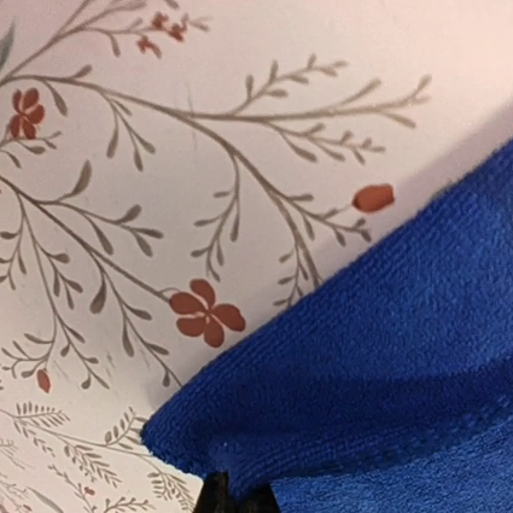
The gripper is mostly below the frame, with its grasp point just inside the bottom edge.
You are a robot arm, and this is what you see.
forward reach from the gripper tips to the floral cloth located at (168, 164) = 0.031 m
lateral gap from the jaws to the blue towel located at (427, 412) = 0.044 m right
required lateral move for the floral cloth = left
